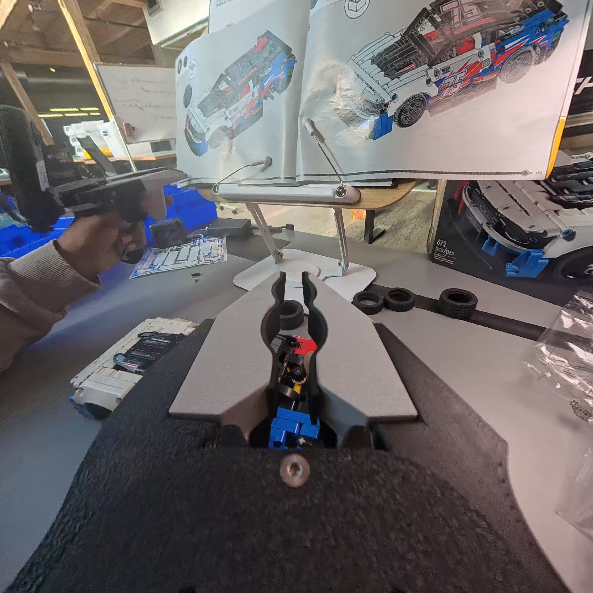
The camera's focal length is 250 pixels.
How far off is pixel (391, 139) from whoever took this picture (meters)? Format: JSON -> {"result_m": 0.250}
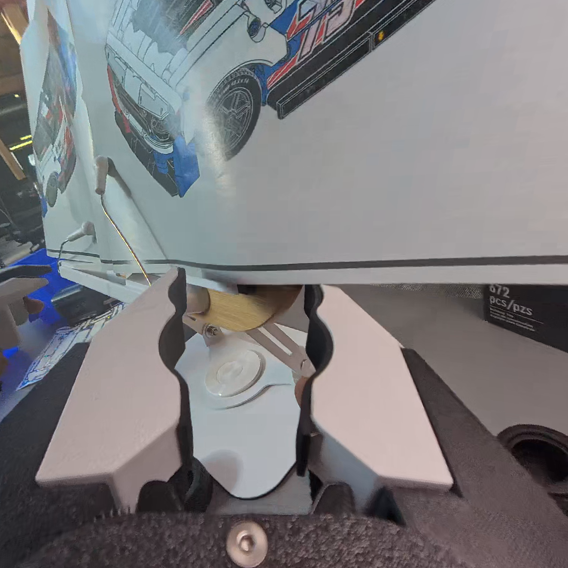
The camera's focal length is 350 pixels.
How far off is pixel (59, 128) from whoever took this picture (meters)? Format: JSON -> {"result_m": 0.245}
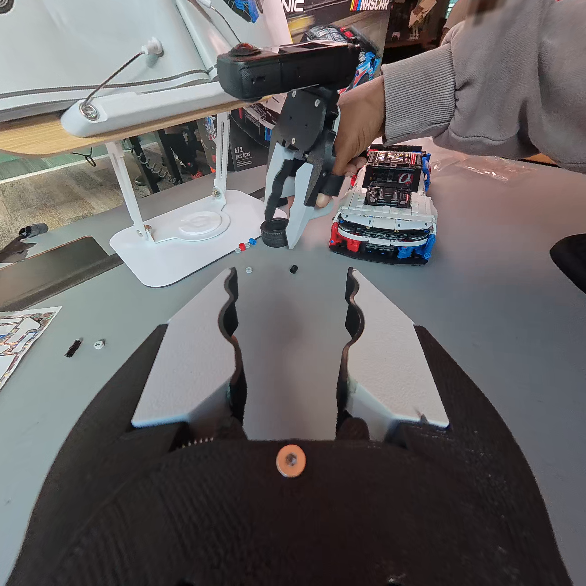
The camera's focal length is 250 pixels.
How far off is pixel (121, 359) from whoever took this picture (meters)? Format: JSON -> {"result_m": 0.222}
